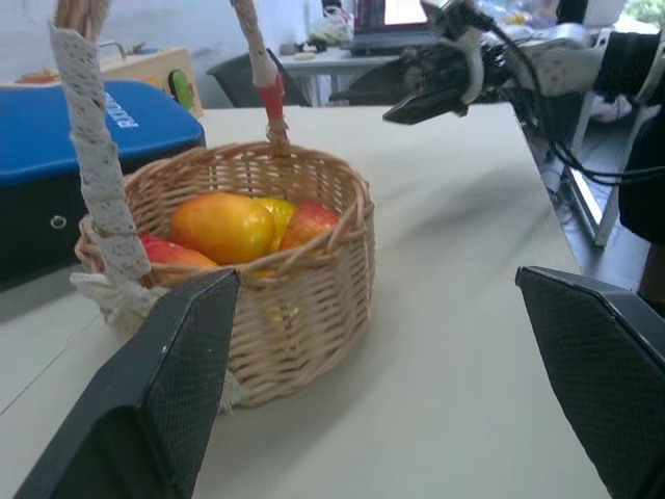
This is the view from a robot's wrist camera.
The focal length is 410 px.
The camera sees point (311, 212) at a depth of 309 mm.
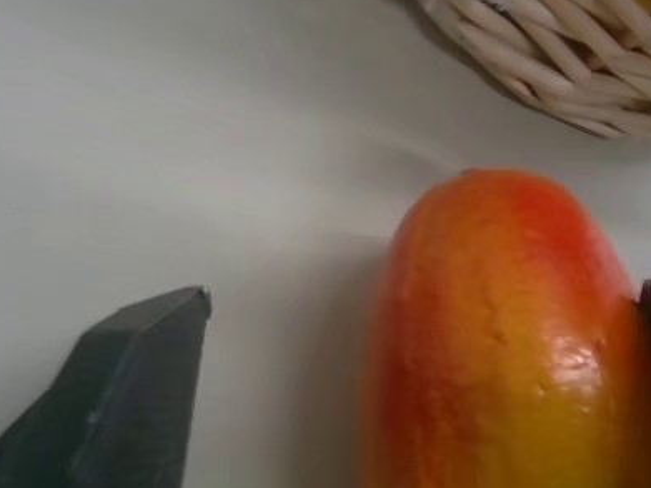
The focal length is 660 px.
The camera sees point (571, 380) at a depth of 83 mm.
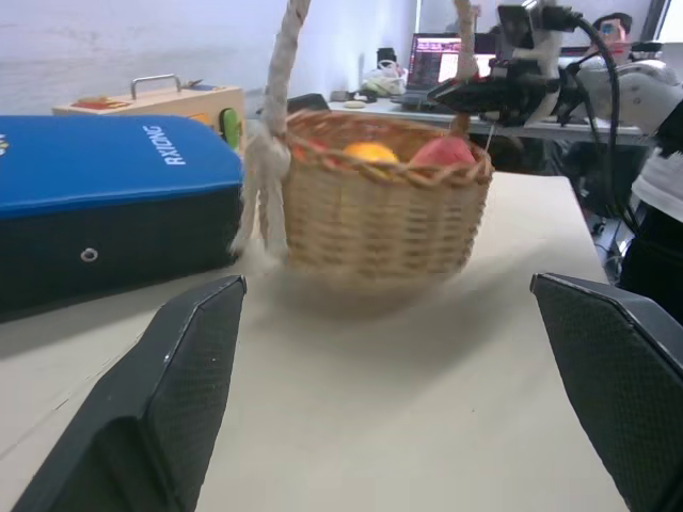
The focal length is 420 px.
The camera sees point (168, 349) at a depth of 64 mm.
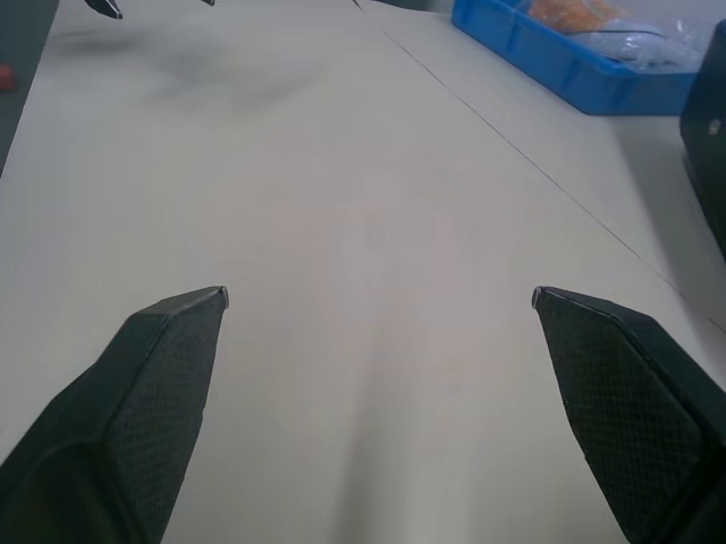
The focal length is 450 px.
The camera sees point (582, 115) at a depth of 515 mm.
